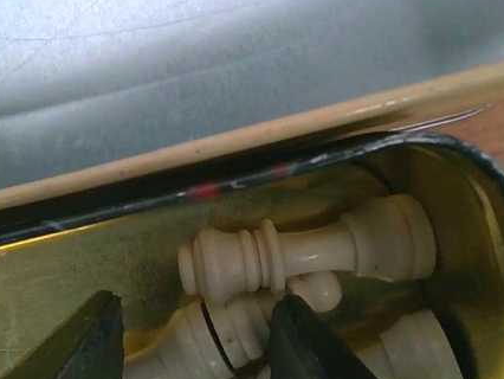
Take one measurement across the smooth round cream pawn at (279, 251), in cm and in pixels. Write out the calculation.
True size ≈ 4.9 cm
Edges: (179, 264), (432, 233)
Apparent size = √((432 − 179)² + (264 − 233)²) = 255 px
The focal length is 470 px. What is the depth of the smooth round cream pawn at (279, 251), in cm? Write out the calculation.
Depth = focal length × true size / apparent size = 470 × 4.9 / 255 = 9.0 cm
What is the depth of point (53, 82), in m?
0.119
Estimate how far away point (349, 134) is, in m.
0.061
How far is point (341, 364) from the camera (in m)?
0.064
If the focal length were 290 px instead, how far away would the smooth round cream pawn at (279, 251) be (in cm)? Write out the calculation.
Depth = focal length × true size / apparent size = 290 × 4.9 / 255 = 5.6 cm
